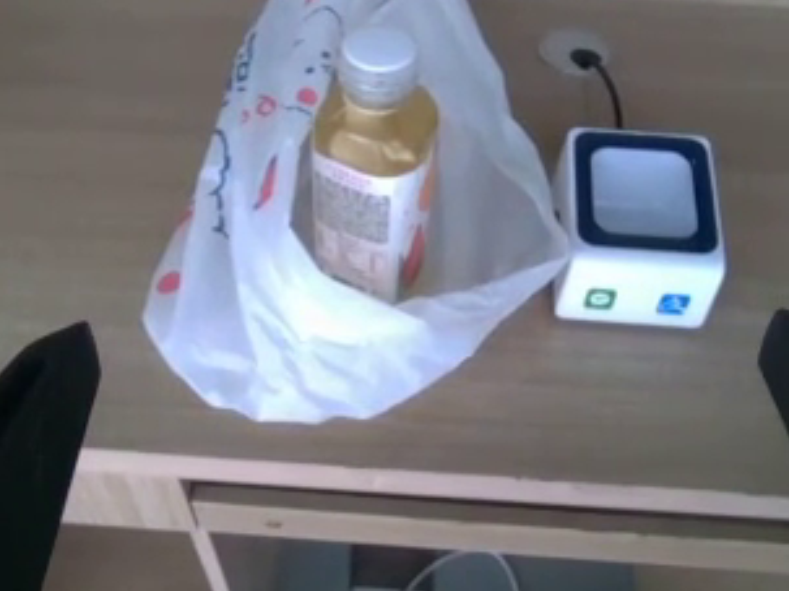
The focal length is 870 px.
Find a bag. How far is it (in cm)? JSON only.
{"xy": [290, 350], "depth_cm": 44.4}
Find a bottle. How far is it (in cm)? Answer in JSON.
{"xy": [378, 118], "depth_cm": 42.9}
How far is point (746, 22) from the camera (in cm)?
72.3
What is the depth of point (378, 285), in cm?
51.5
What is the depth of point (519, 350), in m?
0.53
